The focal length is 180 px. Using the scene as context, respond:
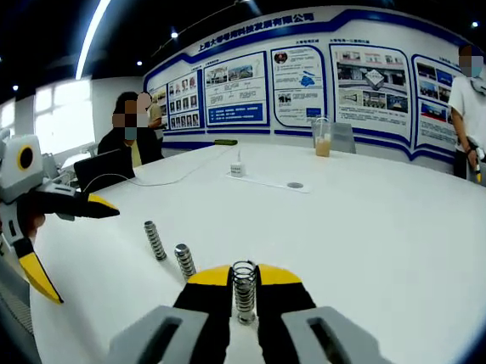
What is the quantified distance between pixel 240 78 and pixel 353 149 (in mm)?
1807

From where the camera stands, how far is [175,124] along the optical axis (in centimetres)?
344.9

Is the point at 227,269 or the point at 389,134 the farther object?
the point at 389,134

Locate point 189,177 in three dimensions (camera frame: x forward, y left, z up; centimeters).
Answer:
(54.6, 16.7, 1.6)

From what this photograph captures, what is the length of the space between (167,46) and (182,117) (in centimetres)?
185.2

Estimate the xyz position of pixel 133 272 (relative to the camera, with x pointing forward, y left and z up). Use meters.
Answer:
(0.180, 0.143, -0.118)

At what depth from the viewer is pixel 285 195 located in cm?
38.9

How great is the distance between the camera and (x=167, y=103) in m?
3.429

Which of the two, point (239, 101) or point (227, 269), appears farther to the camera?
point (239, 101)

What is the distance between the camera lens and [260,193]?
0.406 m

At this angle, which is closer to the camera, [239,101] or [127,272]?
[127,272]

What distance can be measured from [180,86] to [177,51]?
32.66 inches

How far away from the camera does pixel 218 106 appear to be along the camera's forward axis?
2670 mm

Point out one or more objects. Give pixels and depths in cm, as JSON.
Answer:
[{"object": "spring", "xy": [242, 291], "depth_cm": 11.0}]

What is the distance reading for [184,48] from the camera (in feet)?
8.683

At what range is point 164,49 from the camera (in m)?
2.942

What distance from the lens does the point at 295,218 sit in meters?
0.298

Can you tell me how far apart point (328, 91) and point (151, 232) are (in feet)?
7.024
